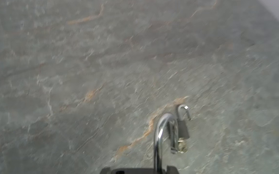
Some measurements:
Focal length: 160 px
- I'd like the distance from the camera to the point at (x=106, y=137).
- 0.247 metres
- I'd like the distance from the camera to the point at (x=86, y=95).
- 0.273 metres
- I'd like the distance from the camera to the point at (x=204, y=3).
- 0.525 metres
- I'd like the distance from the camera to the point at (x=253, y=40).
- 0.485 metres
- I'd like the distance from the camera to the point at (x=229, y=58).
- 0.416 metres
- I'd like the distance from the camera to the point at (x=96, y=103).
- 0.270 metres
